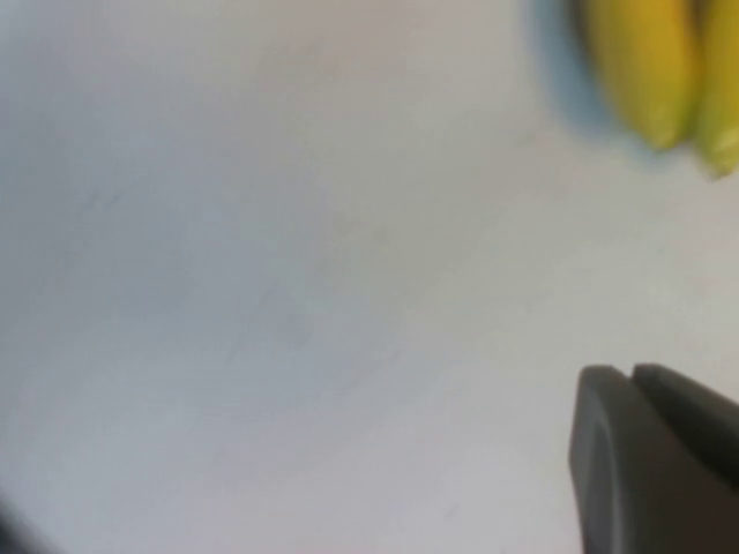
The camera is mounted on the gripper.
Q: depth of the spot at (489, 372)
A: 31.7 centimetres
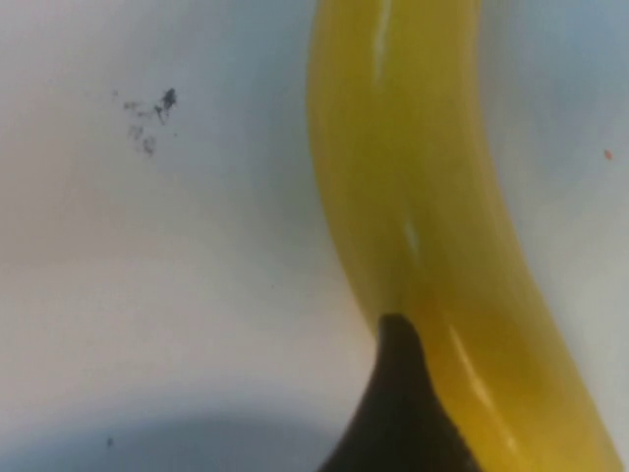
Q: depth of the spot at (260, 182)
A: 15.0 centimetres
